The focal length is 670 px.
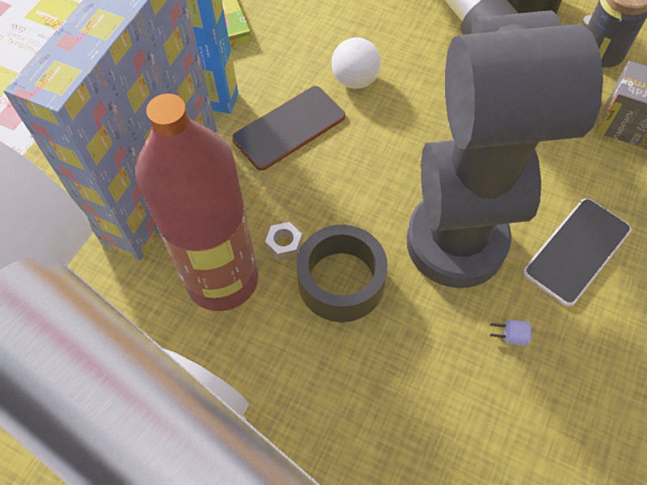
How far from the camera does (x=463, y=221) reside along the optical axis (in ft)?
2.210

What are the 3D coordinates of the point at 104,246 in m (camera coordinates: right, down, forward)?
(-0.267, 0.005, 0.822)

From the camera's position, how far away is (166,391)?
33.9 centimetres

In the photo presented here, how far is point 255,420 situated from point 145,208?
0.270 m

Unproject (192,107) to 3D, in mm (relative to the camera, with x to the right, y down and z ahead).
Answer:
(-154, -158, 789)

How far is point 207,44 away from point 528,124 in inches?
17.11

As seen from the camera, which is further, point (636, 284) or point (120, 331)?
point (636, 284)

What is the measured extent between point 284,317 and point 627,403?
387 mm

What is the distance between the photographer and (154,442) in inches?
12.78

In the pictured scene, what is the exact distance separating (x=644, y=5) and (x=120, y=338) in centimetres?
80.3

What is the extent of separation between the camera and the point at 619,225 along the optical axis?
2.695 ft

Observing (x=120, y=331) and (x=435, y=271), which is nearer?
(x=120, y=331)

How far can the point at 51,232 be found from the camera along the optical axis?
35.1cm

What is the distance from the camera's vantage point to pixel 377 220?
2.746ft

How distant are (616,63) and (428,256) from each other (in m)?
0.427

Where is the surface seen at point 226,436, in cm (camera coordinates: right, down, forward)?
(-5.0, 9.9, 34.2)

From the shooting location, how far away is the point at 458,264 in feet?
2.521

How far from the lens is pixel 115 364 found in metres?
0.332

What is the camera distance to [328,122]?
89.9 cm

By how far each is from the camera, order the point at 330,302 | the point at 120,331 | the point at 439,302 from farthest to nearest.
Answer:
the point at 439,302, the point at 330,302, the point at 120,331

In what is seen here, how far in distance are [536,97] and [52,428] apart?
40.2cm

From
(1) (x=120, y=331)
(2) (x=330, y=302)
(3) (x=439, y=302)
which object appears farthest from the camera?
(3) (x=439, y=302)
